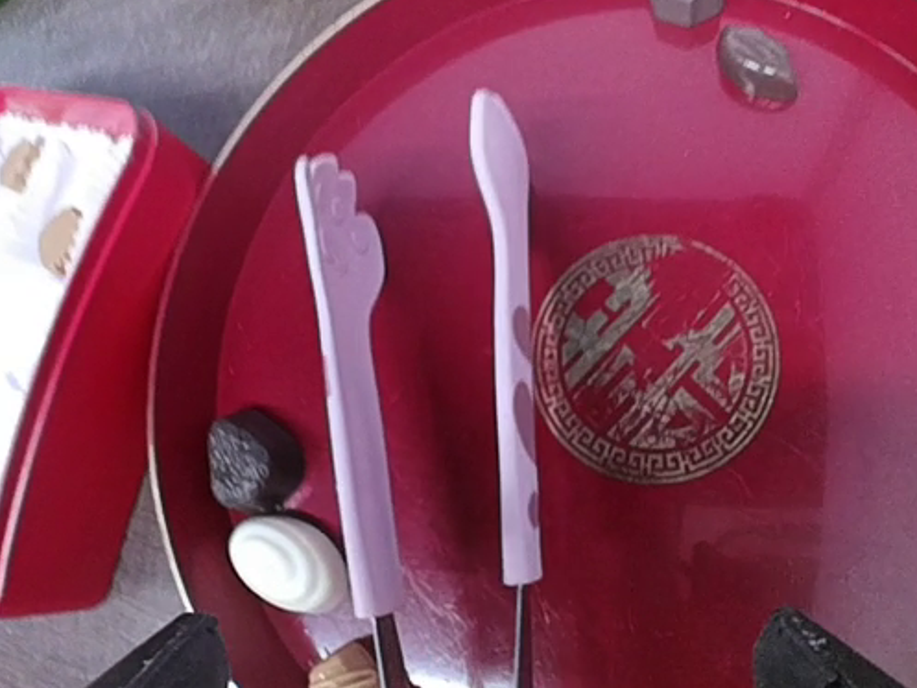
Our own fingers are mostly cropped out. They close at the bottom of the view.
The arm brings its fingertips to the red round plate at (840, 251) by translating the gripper 4 in right, 2 in up and 4 in forward.
